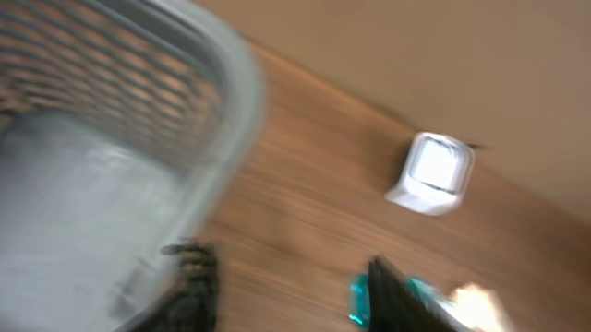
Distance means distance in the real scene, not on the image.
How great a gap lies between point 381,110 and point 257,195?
0.321m

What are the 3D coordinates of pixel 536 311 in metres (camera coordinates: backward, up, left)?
(-0.578, -0.281, -0.469)

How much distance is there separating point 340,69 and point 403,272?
1.242 feet

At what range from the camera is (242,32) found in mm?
558

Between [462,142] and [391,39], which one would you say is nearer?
[391,39]

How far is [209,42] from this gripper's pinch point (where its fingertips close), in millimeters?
162

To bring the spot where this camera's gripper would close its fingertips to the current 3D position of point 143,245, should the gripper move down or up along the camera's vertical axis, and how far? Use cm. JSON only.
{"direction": "down", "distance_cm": 6.4}

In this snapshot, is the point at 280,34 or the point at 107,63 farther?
the point at 280,34

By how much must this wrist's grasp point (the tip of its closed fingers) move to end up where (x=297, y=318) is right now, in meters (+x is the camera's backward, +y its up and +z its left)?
(-0.329, -0.182, -0.003)

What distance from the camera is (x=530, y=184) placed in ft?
2.179

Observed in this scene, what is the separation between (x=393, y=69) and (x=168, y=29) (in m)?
0.415

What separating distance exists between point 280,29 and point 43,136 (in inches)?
15.12

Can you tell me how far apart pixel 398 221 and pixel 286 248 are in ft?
0.711

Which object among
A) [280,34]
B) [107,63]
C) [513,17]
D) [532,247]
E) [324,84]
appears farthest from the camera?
[532,247]

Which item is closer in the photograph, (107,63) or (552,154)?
(107,63)

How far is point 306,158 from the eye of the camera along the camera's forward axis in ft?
1.699

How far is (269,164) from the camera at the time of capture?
1.608 ft

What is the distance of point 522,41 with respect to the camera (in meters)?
0.406

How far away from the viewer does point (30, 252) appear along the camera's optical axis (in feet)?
1.070

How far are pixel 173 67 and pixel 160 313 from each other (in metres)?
0.219

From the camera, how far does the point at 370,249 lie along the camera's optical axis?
19.68 inches

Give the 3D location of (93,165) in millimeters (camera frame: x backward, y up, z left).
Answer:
(-375, 2, 256)

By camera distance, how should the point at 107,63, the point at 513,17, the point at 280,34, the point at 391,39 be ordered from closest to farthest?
the point at 107,63 → the point at 513,17 → the point at 391,39 → the point at 280,34

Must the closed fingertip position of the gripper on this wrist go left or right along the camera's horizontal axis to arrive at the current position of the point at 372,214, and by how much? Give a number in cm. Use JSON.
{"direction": "right", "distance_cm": 13.5}

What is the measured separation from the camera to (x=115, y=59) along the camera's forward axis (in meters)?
0.259

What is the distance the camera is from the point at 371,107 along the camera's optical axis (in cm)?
60.8

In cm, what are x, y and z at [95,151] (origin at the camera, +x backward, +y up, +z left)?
(-38.0, 2.0, 25.6)
